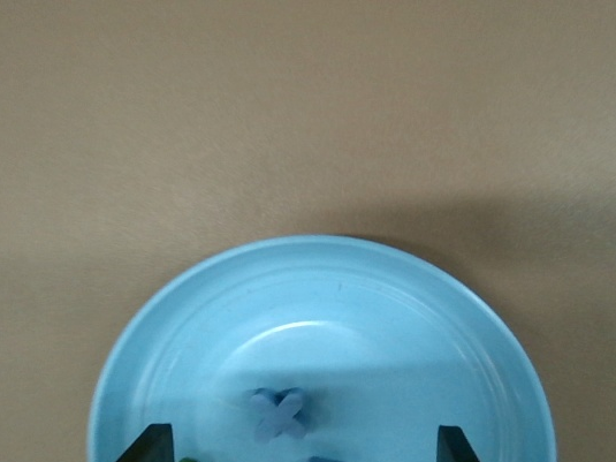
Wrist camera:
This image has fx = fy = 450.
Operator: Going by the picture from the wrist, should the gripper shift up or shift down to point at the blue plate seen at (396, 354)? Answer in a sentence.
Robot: Camera frame says up.
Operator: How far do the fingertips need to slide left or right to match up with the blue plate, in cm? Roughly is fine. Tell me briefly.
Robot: Best guess: 4 centimetres right.
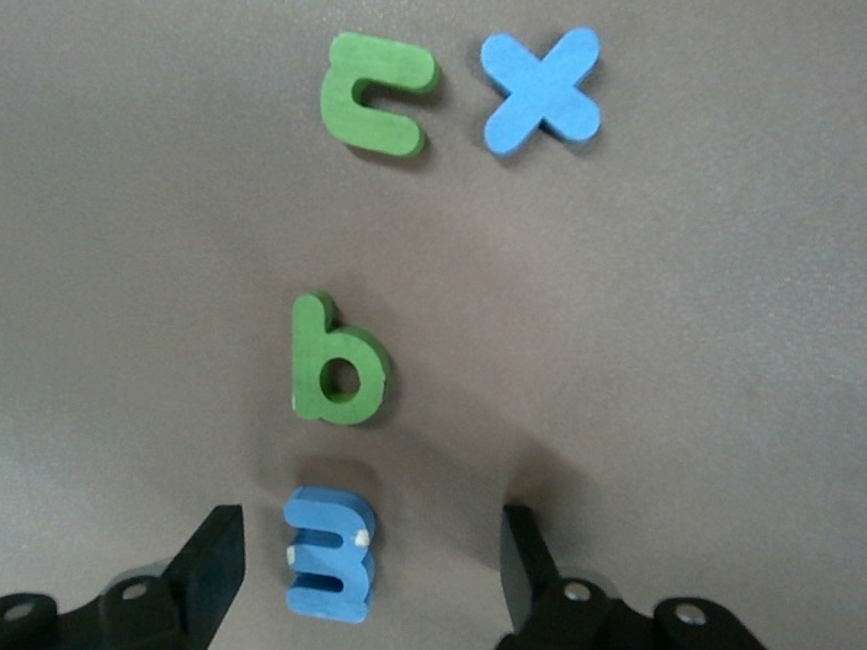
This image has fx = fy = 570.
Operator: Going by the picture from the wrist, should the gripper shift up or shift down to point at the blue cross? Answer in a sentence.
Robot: Camera frame says up.
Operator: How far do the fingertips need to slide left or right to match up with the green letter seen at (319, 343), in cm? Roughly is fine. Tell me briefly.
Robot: Best guess: 1 centimetre left.
